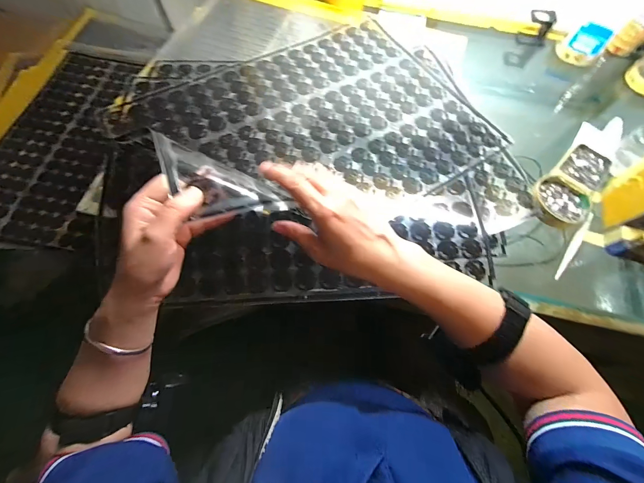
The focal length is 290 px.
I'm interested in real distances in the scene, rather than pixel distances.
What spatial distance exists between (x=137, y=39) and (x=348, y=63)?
2.899 feet

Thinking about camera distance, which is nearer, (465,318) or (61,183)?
(465,318)

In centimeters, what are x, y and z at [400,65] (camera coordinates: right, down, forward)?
(15.1, -33.9, 55.3)

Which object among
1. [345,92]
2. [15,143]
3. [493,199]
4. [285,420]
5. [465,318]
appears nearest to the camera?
[465,318]

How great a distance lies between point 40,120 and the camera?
737 millimetres

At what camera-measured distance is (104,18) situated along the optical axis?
0.90 meters

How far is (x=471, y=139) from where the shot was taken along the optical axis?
0.48 meters

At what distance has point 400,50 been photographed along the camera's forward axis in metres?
0.57

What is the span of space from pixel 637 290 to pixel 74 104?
1400mm

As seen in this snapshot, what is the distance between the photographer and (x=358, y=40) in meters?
0.58

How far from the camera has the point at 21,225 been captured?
62.0 cm

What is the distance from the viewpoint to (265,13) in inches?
24.25

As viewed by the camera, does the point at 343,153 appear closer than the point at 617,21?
Yes

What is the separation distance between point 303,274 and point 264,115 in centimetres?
28.3

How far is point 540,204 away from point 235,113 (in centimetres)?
50.5

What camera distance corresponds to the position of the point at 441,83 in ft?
1.75

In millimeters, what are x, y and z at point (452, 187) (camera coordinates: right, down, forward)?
(202, -84, 442)

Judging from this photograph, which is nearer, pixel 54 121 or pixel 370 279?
pixel 370 279

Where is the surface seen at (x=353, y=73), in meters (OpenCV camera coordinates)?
(0.059, -0.317, 0.542)

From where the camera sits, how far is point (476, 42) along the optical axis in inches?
27.21

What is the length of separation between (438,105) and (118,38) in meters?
1.08

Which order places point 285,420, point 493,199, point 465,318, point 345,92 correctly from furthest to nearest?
point 345,92 > point 493,199 > point 285,420 > point 465,318

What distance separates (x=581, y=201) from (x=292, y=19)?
2.104 feet
